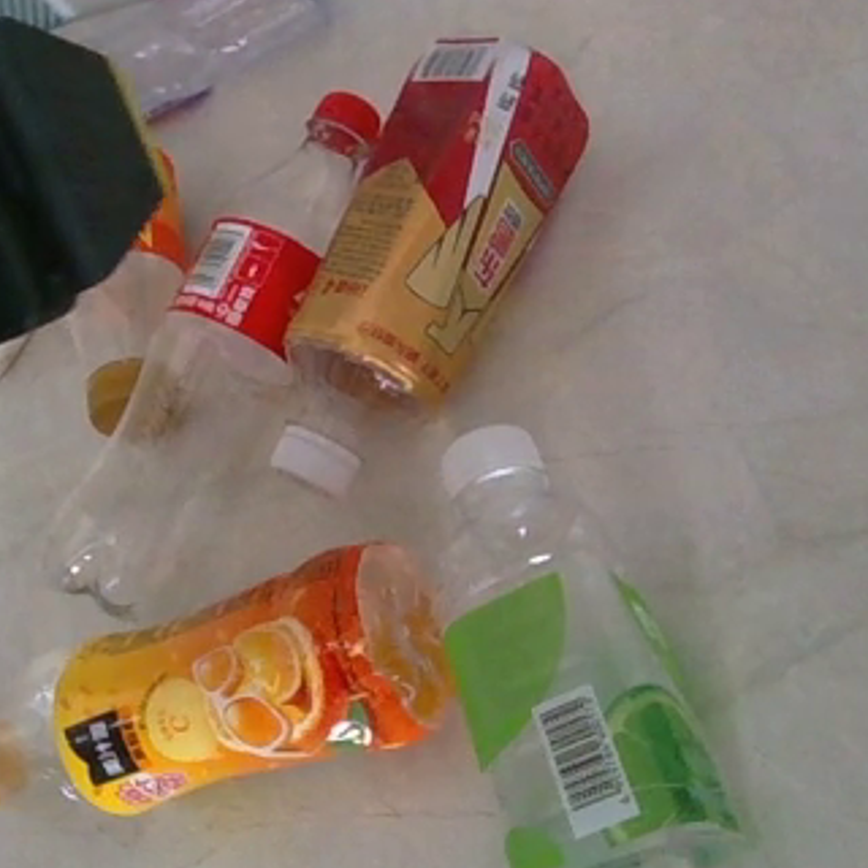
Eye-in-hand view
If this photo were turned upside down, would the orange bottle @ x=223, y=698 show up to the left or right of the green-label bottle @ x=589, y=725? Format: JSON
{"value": "right"}
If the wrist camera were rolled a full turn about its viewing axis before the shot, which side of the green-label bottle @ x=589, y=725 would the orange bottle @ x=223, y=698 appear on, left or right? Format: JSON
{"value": "left"}
